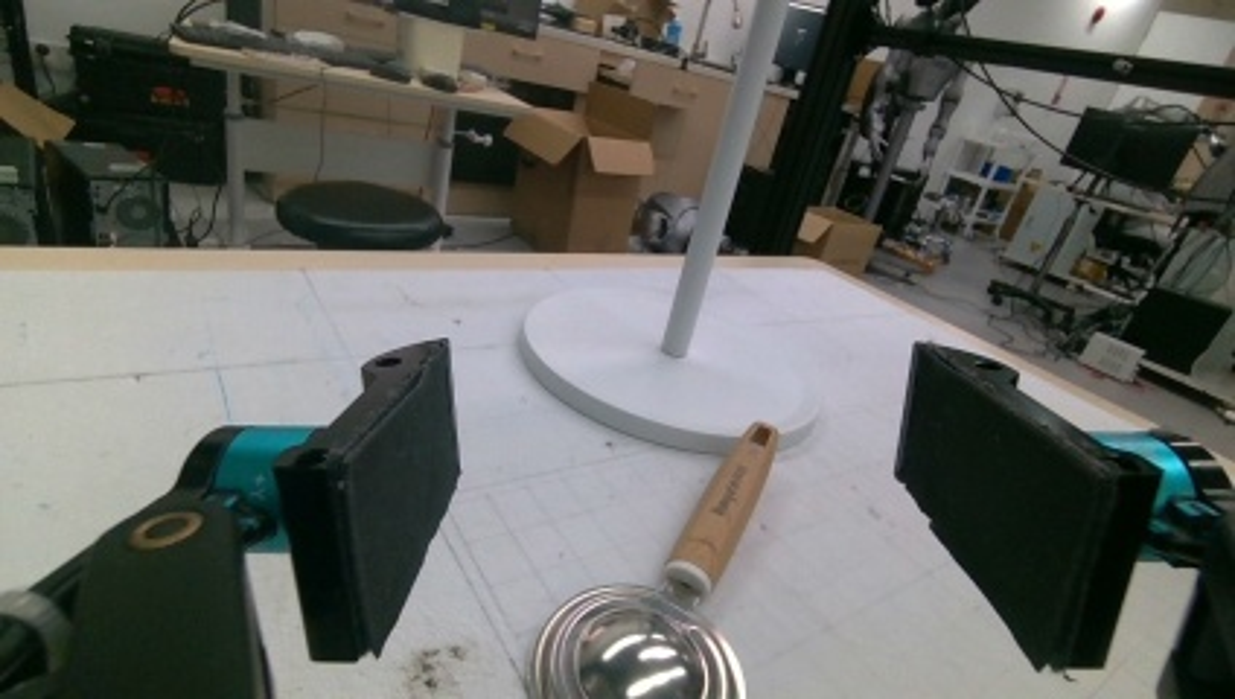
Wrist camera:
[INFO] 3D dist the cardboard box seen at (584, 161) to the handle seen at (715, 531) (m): 2.2
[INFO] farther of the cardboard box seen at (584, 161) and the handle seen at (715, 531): cardboard box
